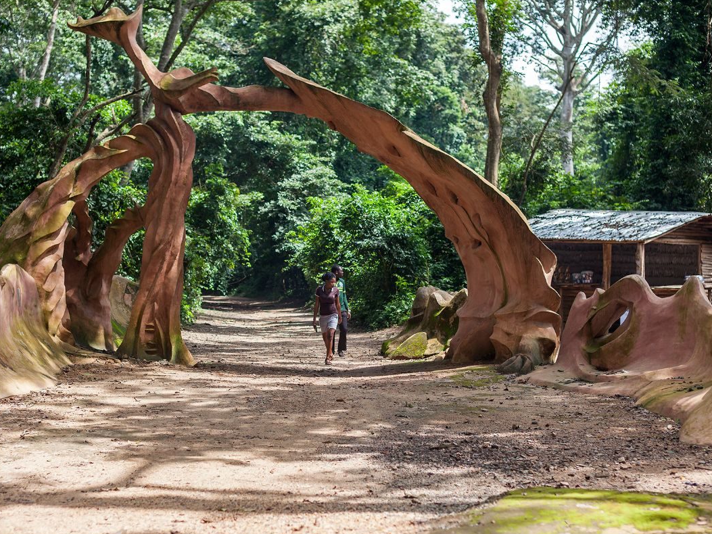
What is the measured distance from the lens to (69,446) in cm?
563

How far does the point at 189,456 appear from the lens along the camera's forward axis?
5454 millimetres

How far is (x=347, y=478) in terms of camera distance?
4937 mm

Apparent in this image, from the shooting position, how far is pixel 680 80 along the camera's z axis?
81.2 feet

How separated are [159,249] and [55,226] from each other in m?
1.41

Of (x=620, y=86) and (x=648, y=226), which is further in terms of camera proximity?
(x=620, y=86)

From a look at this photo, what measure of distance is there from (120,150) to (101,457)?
672 centimetres

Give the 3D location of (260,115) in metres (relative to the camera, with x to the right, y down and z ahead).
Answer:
(-4.04, -6.40, 32.87)

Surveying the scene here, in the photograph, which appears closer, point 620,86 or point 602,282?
point 602,282

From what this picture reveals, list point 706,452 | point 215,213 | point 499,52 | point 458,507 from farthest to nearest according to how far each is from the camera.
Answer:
point 215,213 → point 499,52 → point 706,452 → point 458,507

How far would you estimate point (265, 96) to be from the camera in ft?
37.2

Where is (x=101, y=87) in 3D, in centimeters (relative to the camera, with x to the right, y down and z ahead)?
(-941, -665, 2864)

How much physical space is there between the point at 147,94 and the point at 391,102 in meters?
19.1

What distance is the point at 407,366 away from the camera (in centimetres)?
1210

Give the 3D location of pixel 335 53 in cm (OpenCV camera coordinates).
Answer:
(-83, -876, 3183)

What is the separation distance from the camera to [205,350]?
50.0ft

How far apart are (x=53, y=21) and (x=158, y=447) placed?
1952 cm

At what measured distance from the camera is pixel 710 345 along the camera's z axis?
7.38 m

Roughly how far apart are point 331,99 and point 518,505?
7.92 m

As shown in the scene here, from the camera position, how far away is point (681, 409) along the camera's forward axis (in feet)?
21.5

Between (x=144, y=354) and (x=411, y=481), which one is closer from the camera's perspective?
(x=411, y=481)

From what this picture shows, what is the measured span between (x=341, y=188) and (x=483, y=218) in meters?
22.2

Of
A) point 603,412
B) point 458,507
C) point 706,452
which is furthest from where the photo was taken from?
point 603,412
